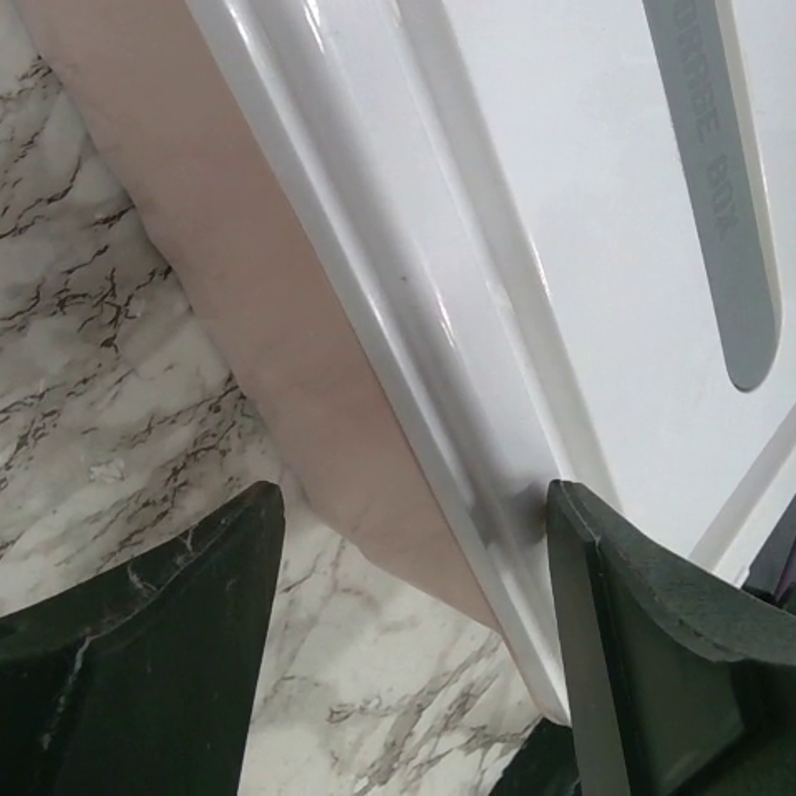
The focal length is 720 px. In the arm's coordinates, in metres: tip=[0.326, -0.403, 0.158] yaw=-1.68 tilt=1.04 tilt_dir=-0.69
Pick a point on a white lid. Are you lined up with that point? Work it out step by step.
White lid: at (463, 128)
Where the gripper would land if it went straight down: (417, 497)
Offset right in the image ≈ -0.003 m
Offset up in the image ≈ 0.071 m
Image right, in the arm's axes = (cos(yaw), sin(yaw)) = (cos(-1.68), sin(-1.68)) = (-0.109, -0.994)
Image up, in the arm's axes = (-sin(yaw), cos(yaw)) = (0.994, -0.109)
Move = offset right · image right + offset up · image up = -0.003 · (-0.109, -0.994) + 0.071 · (0.994, -0.109) = (0.071, -0.005) m
New position = tip + move = (0.326, -0.403) + (0.071, -0.005) = (0.397, -0.408) m
Length of the move = √(0.071² + (-0.005)²) = 0.071 m
Lined up (within 0.02 m)? 0.071 ≥ 0.02, so no
